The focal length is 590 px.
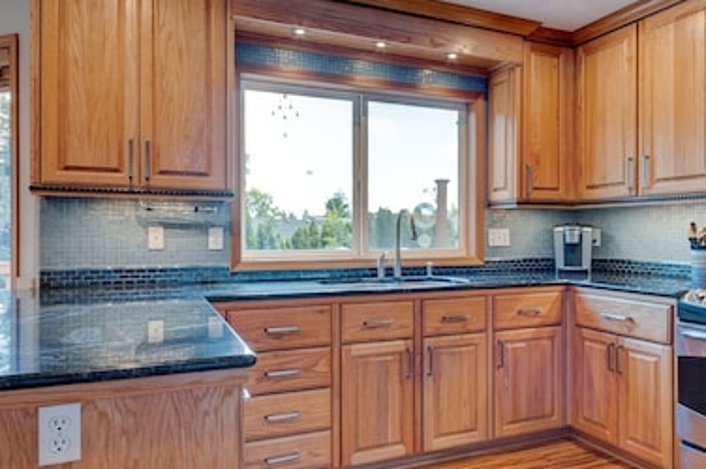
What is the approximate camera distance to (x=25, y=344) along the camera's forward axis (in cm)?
147

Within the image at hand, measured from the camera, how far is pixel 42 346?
1.45m

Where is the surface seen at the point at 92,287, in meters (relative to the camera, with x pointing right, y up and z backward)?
(-1.23, -0.25, -2.91)

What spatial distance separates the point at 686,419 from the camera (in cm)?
246

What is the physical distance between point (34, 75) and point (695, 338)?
302 cm

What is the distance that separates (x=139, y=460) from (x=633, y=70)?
3113 mm

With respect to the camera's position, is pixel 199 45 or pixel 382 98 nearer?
pixel 199 45

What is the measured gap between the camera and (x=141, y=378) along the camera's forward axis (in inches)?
49.3

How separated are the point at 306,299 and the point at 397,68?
1.64 meters

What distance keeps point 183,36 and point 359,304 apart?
150cm

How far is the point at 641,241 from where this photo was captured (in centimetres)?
346

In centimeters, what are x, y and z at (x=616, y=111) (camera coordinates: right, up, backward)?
(155, 72, -329)

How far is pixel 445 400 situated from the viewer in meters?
2.97

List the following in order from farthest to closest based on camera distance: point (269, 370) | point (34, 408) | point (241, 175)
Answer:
point (241, 175)
point (269, 370)
point (34, 408)

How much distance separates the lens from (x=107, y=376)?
121cm

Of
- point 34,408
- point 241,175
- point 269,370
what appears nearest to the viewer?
point 34,408

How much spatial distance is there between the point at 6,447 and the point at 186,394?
0.34 m

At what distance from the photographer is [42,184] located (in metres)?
2.62

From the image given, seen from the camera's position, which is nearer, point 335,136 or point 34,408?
point 34,408

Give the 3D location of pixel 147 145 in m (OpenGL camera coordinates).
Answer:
(-0.92, 0.41, -2.75)

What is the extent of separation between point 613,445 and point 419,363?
3.62 ft

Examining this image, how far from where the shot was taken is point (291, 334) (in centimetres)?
270

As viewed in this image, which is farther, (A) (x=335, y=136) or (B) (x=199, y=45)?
(A) (x=335, y=136)
